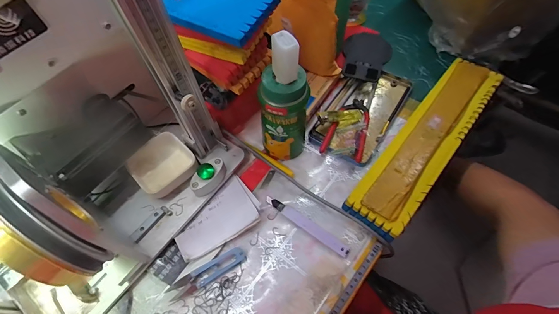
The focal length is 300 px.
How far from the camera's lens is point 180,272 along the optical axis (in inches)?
14.91

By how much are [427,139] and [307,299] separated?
27.8cm

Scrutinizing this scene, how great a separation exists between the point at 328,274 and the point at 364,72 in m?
0.332

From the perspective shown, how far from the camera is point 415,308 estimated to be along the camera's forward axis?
44.8cm

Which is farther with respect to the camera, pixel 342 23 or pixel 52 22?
pixel 342 23

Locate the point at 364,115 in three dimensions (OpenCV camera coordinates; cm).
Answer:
(13.9, -6.7, 48.7)

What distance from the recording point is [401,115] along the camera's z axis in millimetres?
494

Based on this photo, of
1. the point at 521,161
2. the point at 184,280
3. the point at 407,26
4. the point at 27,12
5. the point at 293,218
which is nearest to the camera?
the point at 27,12

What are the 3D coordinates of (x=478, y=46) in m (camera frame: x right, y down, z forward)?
(0.337, -0.188, 0.504)

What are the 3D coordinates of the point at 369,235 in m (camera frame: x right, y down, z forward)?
(0.122, 0.106, 0.401)

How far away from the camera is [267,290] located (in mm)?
373

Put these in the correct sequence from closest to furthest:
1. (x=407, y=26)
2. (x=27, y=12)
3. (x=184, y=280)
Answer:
(x=27, y=12) < (x=184, y=280) < (x=407, y=26)

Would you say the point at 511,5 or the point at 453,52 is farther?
the point at 453,52

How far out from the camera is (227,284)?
381 millimetres

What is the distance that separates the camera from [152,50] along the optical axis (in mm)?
293

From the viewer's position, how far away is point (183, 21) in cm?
32.3

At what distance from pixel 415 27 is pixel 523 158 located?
2.490ft

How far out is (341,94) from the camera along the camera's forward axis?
0.520 meters

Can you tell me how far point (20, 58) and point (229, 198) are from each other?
27.4 cm

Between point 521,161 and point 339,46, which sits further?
point 521,161

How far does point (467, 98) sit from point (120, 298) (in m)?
0.558

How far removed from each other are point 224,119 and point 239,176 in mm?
92
